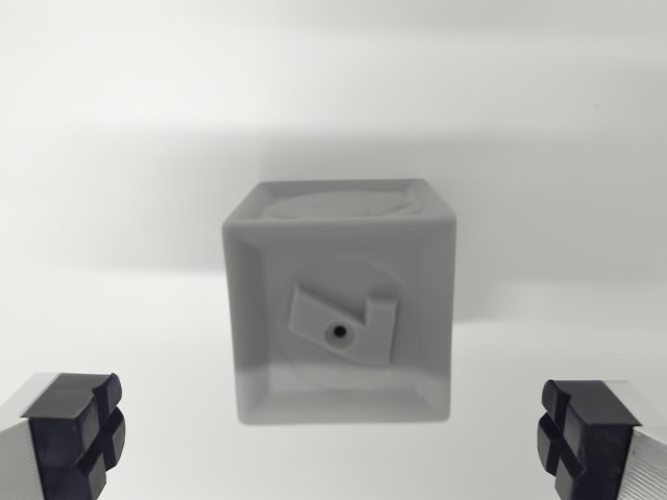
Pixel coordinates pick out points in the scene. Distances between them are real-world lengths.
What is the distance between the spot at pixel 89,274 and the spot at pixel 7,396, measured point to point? 6.0 cm.
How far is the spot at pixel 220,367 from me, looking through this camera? 18.9 cm.
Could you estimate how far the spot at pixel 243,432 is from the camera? 19.6 cm.
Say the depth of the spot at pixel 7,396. 19.4 cm.
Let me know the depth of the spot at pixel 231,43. 15.8 cm.
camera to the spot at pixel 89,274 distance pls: 18.0 cm.
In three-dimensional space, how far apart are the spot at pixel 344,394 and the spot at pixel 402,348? 1.9 cm.
